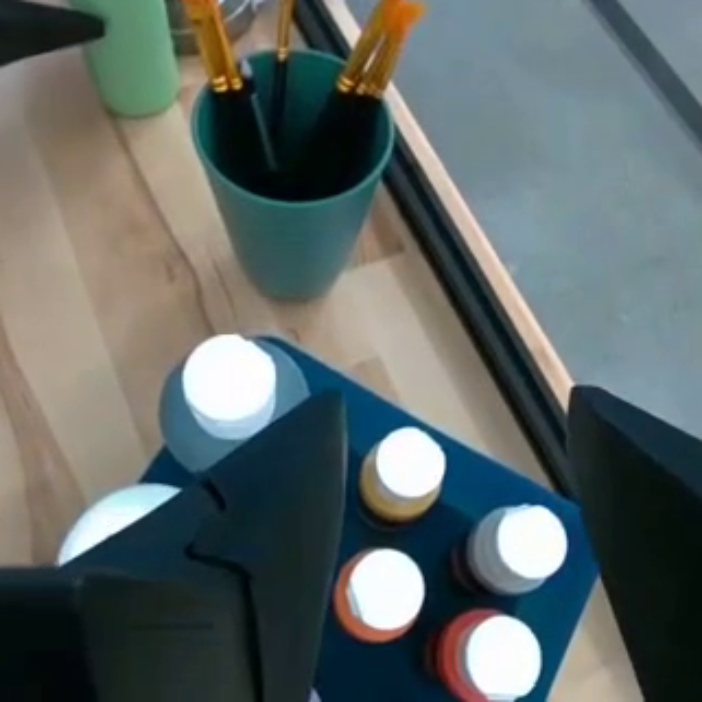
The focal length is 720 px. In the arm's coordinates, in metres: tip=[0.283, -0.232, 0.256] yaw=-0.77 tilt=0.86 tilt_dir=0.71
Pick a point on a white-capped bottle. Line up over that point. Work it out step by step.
White-capped bottle: pixel (237, 383)
Going straight down, the gripper lands at: (382, 579)
Gap right in the image ~ -0.050 m
Gap up in the image ~ 0.045 m
Image right, in the arm's axes = (cos(yaw), sin(yaw)) = (cos(-0.77), sin(-0.77)) = (0.718, -0.696)
Image up, in the arm's axes = (-sin(yaw), cos(yaw)) = (0.696, 0.718)
Move = gap right * image right + gap up * image up = -0.050 * (0.718, -0.696) + 0.045 * (0.696, 0.718) = (-0.005, 0.067) m
New position = tip + move = (0.283, -0.232) + (-0.005, 0.067) = (0.278, -0.165) m
Length of the move = sqrt((-0.005)**2 + 0.067**2) = 0.067 m
Lined up before the move (within 0.02 m)? 0.067 >= 0.02, so no
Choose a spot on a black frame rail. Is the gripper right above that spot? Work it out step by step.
Black frame rail: pixel (508, 359)
Going straight down, the gripper lands at: (382, 579)
Gap right in the image ~ 0.073 m
Gap up in the image ~ 0.126 m
Image right, in the arm's axes = (cos(yaw), sin(yaw)) = (cos(-0.77), sin(-0.77)) = (0.718, -0.696)
Image up, in the arm's axes = (-sin(yaw), cos(yaw)) = (0.696, 0.718)
Move = gap right * image right + gap up * image up = 0.073 * (0.718, -0.696) + 0.126 * (0.696, 0.718) = (0.140, 0.040) m
New position = tip + move = (0.283, -0.232) + (0.140, 0.040) = (0.423, -0.192) m
Length of the move = sqrt(0.140**2 + 0.040**2) = 0.146 m
Lined up (within 0.02 m)? 0.146 >= 0.02, so no
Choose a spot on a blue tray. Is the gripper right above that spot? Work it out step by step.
Blue tray: pixel (377, 672)
Going straight down, the gripper lands at: (382, 579)
Gap right in the image ~ 0.007 m
Gap up in the image ~ -0.026 m
Image right, in the arm's axes = (cos(yaw), sin(yaw)) = (cos(-0.77), sin(-0.77)) = (0.718, -0.696)
Image up, in the arm's axes = (-sin(yaw), cos(yaw)) = (0.696, 0.718)
Move = gap right * image right + gap up * image up = 0.007 * (0.718, -0.696) + (-0.026) * (0.696, 0.718) = (-0.013, -0.024) m
New position = tip + move = (0.283, -0.232) + (-0.013, -0.024) = (0.270, -0.256) m
Length of the move = sqrt((-0.013)**2 + (-0.024)**2) = 0.027 m
Lined up (within 0.02 m)? 0.027 >= 0.02, so no
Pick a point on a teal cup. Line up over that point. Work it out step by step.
Teal cup: pixel (294, 235)
Going straight down, the gripper lands at: (382, 579)
Gap right in the image ~ -0.042 m
Gap up in the image ~ 0.141 m
Image right, in the arm's axes = (cos(yaw), sin(yaw)) = (cos(-0.77), sin(-0.77)) = (0.718, -0.696)
Image up, in the arm's axes = (-sin(yaw), cos(yaw)) = (0.696, 0.718)
Move = gap right * image right + gap up * image up = -0.042 * (0.718, -0.696) + 0.141 * (0.696, 0.718) = (0.068, 0.130) m
New position = tip + move = (0.283, -0.232) + (0.068, 0.130) = (0.351, -0.102) m
Length of the move = sqrt(0.068**2 + 0.130**2) = 0.147 m
Lined up before the move (within 0.02 m)? 0.147 >= 0.02, so no
